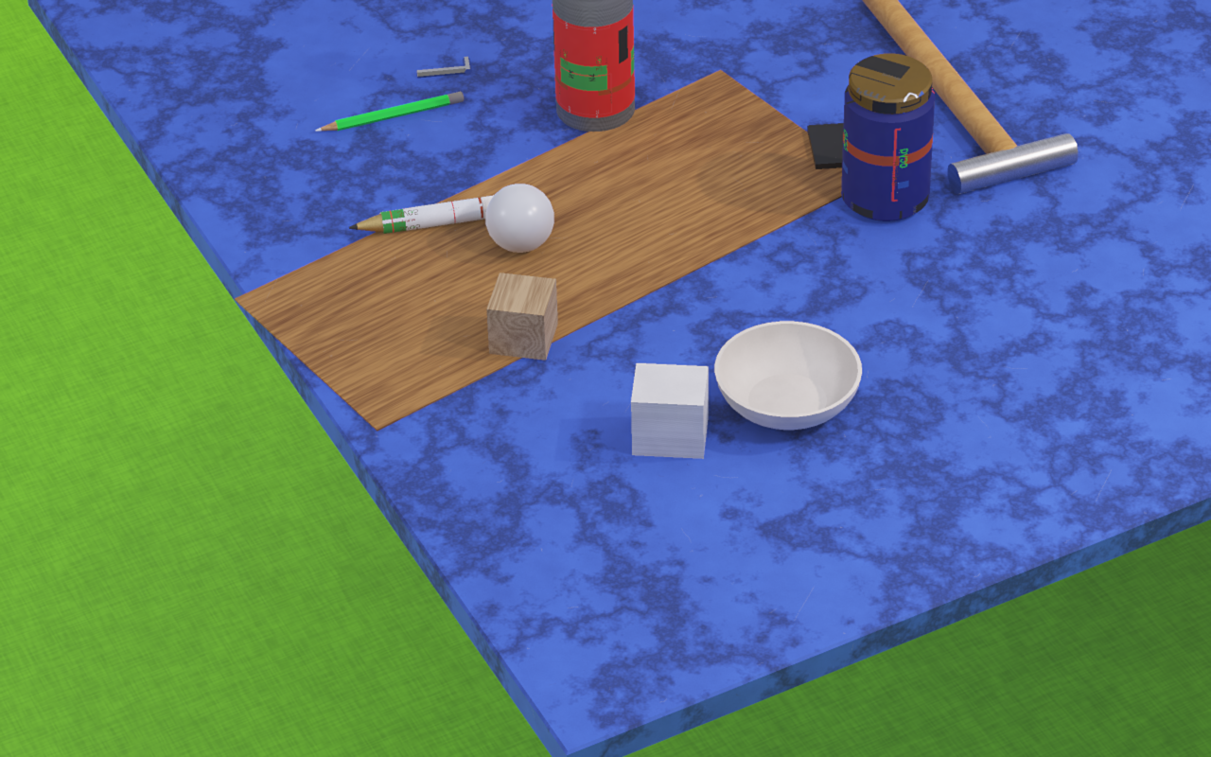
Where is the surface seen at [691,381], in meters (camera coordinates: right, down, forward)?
(0.066, 0.003, 2.491)

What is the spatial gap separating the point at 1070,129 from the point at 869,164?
23.3 cm

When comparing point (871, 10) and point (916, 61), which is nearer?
point (916, 61)

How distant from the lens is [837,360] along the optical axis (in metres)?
2.560

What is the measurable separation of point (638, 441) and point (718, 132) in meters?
0.420

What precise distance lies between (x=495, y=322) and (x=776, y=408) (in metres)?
0.234

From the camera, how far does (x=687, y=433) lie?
249.1 cm

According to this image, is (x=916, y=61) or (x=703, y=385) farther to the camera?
(x=916, y=61)

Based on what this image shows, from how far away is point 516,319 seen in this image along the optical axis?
257.4 cm

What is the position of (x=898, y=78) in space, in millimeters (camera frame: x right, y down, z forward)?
(240, -246, 2661)

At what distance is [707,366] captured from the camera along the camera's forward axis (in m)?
2.504

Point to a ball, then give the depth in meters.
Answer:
[519,218], 2.662 meters

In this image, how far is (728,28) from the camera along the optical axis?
294.3 centimetres

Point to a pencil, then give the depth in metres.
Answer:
[394,112], 2.844 metres

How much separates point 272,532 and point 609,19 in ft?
2.810

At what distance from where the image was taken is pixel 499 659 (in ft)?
7.712

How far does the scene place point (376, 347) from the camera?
2612 mm

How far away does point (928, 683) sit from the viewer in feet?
10.493
